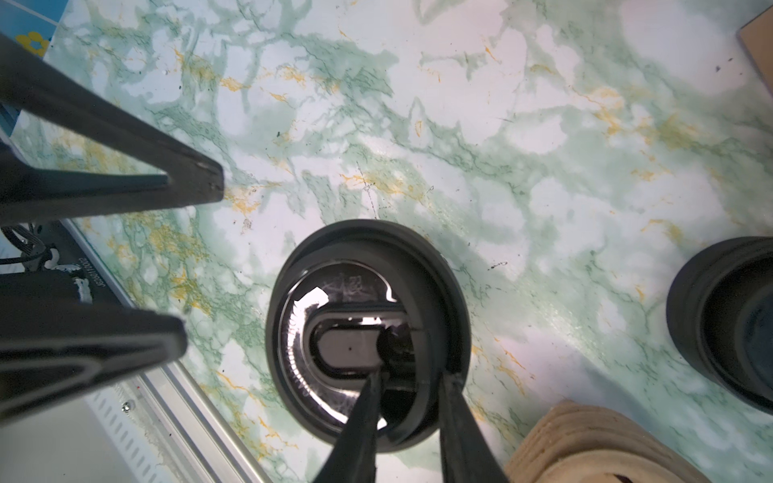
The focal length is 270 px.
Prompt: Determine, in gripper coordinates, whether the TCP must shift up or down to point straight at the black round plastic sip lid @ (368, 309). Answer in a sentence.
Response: Shift up.

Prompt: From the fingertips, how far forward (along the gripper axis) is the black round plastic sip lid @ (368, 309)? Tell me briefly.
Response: Around 1.1 cm to go.

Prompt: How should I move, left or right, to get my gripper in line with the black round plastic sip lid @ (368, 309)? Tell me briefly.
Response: Looks like left.

